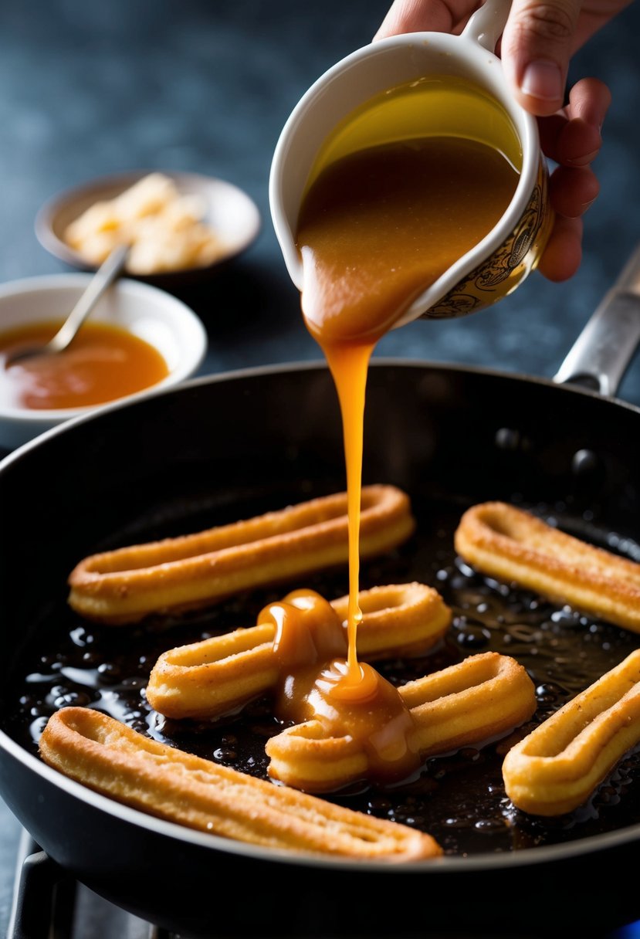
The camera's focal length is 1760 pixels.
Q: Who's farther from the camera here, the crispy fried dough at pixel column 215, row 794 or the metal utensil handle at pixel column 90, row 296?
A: The metal utensil handle is the farther one.
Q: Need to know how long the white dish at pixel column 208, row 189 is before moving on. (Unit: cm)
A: I'd guess 11.5 cm.
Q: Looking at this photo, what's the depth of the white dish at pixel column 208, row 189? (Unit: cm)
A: I'd estimate 92.7 cm.
